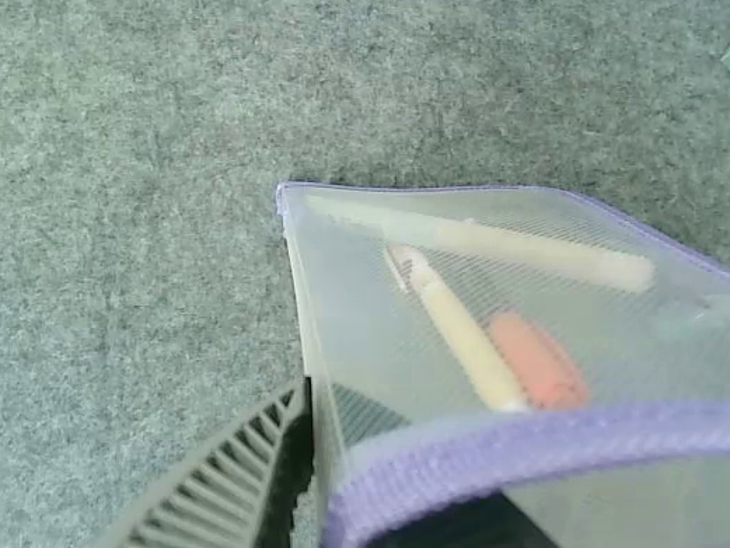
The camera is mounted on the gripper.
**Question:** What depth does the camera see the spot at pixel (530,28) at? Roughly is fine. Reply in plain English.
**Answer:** In camera coordinates, the spot at pixel (530,28) has a depth of 299 mm.

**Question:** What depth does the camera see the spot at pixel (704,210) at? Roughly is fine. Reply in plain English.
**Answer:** In camera coordinates, the spot at pixel (704,210) has a depth of 294 mm.

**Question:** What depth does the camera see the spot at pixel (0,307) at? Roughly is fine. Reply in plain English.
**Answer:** In camera coordinates, the spot at pixel (0,307) has a depth of 271 mm.

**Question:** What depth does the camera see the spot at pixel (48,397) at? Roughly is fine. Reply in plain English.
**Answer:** In camera coordinates, the spot at pixel (48,397) has a depth of 268 mm.

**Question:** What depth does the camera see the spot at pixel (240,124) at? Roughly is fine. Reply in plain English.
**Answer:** In camera coordinates, the spot at pixel (240,124) has a depth of 286 mm.

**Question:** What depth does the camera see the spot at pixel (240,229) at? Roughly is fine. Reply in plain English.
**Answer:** In camera coordinates, the spot at pixel (240,229) has a depth of 281 mm.

